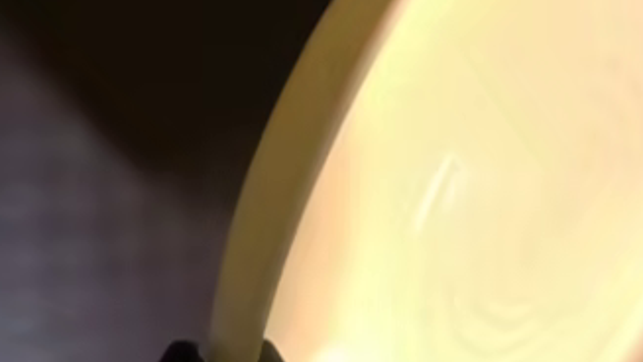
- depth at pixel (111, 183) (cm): 20.3
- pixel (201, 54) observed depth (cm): 21.6
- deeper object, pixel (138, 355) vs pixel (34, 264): pixel (138, 355)
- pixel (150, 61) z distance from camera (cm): 20.4
